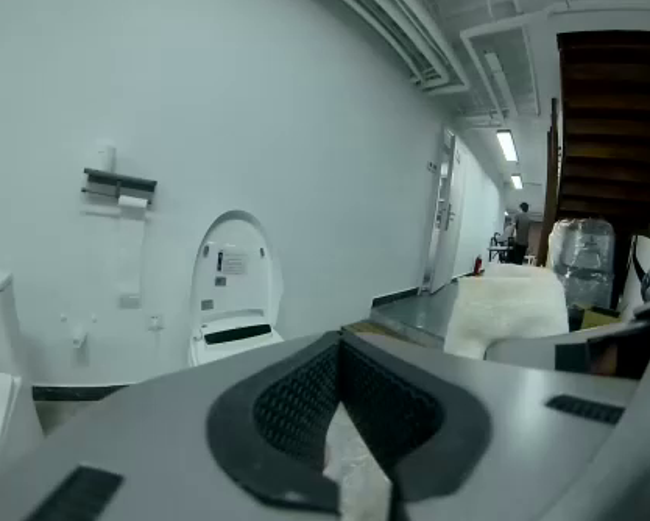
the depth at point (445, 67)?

About 1.56 meters

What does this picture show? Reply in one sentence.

A wide-angle view past a grey and black gripper shows a toilet with its lid up beside a wall-mounted paper roll, with a corridor and a person in the background.

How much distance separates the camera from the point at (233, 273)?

About 1.00 meters

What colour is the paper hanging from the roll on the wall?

The hanging paper is white.

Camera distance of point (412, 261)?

About 2.36 meters

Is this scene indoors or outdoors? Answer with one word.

Indoors

